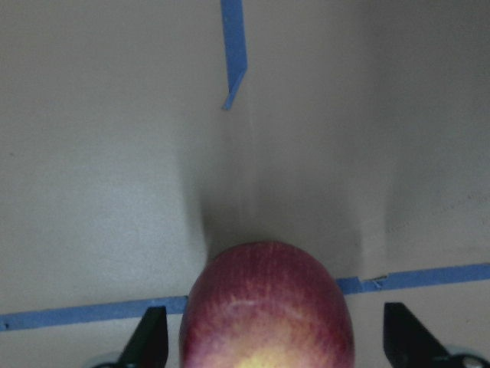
1. Is the maroon apple at x=266, y=308 positioned less than 0.6 inches from the arm's fingertips?
A: Yes
B: No
B
